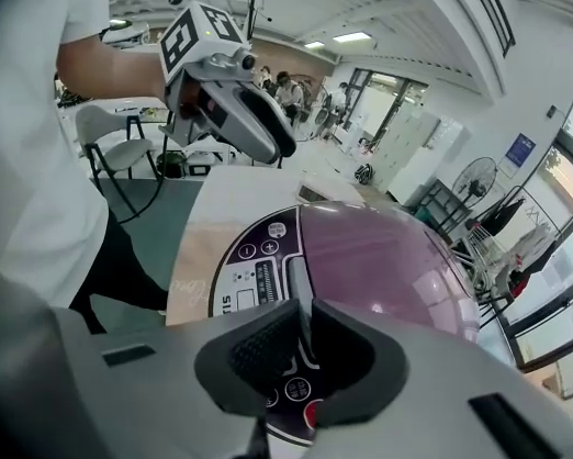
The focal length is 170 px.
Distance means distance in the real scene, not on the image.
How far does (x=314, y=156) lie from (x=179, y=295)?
3806 millimetres

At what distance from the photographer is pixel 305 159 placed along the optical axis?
10.719 feet

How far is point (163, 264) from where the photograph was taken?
1073 mm

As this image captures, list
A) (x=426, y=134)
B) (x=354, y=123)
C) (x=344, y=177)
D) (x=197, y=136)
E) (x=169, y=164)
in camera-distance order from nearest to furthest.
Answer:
(x=197, y=136), (x=169, y=164), (x=426, y=134), (x=344, y=177), (x=354, y=123)

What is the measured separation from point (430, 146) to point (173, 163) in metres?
3.673

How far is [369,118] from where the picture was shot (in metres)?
3.776

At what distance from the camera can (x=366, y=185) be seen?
3.120m

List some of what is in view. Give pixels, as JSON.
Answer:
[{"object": "grey release bar", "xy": [299, 276]}]

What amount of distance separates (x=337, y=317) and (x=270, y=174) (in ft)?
2.105

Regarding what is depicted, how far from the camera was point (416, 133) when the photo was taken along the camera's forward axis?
2107mm

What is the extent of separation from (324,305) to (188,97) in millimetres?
225

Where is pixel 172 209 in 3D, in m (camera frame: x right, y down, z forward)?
(-1.041, -0.173, 1.386)

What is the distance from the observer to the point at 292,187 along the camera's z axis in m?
0.611

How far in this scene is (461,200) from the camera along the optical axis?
67.63 inches

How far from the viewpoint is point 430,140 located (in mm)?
1930

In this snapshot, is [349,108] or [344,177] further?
[349,108]

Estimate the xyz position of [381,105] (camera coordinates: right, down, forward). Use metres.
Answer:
(2.478, -3.332, 3.350)
